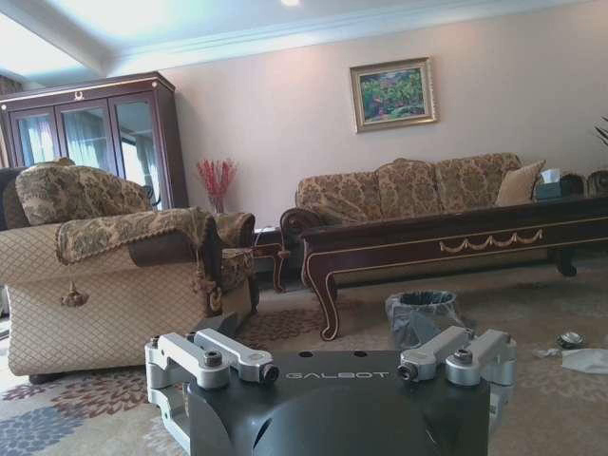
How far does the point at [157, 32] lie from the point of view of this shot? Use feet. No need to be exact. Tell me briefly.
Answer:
12 feet or so.
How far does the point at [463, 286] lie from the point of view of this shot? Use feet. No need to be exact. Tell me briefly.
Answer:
8 feet or so.
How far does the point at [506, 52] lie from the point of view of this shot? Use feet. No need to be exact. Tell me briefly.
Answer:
12 feet or so.
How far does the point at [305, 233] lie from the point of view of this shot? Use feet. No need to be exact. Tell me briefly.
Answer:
5 feet or so.
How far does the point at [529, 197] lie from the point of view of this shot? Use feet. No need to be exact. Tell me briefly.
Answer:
9 feet or so.
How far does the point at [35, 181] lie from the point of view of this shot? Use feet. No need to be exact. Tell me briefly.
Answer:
5 feet or so.
